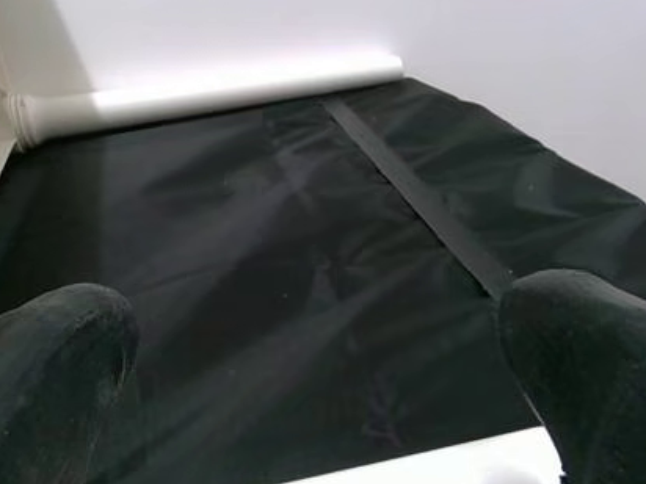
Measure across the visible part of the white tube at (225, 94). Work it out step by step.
Actual size: about 37.4 cm
Opposite edges: (15, 122), (402, 72)
Apparent size = sqrt((402 - 15)^2 + (122 - 72)^2) = 390 px
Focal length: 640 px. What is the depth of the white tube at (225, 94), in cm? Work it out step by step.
Distance from the camera = focal length * actual size / apparent size = 640 * 37.4 / 390 = 61.4 cm
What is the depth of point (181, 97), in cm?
61.8
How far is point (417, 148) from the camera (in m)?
0.51
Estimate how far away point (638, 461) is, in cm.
6.8
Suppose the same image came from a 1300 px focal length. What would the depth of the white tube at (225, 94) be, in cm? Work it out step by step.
Distance from the camera = focal length * actual size / apparent size = 1300 * 37.4 / 390 = 124.7 cm
